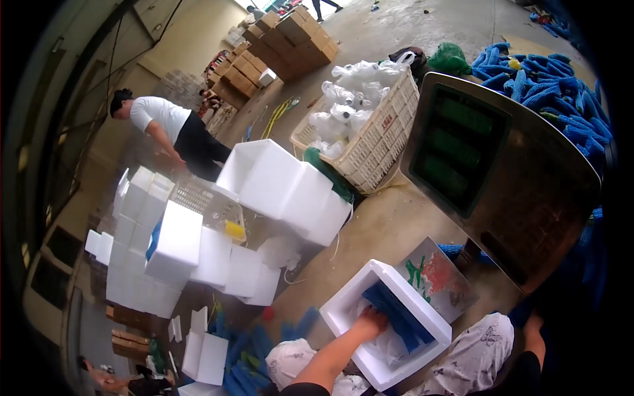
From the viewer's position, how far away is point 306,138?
1.027 metres

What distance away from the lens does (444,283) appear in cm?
47.3

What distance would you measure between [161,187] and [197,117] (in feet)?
2.347

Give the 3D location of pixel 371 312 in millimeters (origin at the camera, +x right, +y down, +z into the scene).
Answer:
(196, 380, 535)

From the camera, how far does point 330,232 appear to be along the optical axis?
0.867m

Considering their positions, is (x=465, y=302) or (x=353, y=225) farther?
(x=353, y=225)

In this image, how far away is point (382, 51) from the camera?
1.344 metres

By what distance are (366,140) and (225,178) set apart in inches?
23.12

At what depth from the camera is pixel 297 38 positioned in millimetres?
1508

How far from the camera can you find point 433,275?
50.9 centimetres

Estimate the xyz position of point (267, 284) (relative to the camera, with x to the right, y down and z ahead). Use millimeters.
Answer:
(-201, 457, 913)

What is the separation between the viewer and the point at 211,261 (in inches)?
28.91

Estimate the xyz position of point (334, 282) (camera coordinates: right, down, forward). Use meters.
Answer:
(0.104, 0.373, 0.771)

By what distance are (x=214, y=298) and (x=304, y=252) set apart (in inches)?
35.94

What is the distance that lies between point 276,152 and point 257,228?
0.948 meters

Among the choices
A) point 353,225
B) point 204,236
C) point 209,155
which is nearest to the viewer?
point 204,236

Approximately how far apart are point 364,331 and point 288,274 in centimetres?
59.5

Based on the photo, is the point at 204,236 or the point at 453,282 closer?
the point at 453,282

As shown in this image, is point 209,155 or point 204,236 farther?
point 209,155

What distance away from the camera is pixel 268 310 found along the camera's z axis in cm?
92.1

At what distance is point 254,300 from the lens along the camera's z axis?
0.862 meters

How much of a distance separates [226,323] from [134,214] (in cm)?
113.8

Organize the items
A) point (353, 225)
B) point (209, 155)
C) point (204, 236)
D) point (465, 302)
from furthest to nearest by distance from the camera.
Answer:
point (209, 155) → point (353, 225) → point (204, 236) → point (465, 302)
